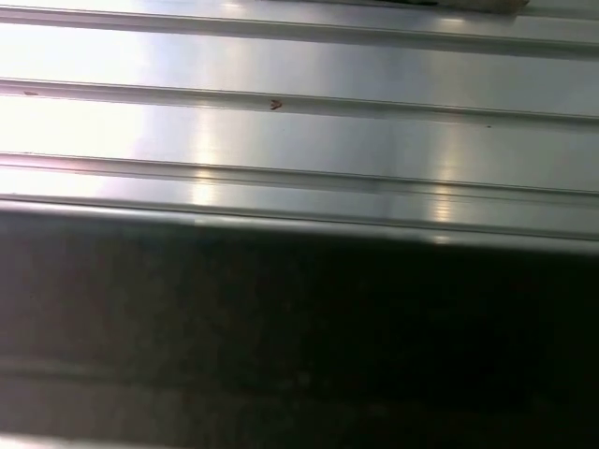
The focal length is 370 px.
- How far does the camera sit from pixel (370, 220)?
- about 199mm
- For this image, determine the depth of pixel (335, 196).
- about 201mm
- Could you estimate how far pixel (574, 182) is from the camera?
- about 199mm
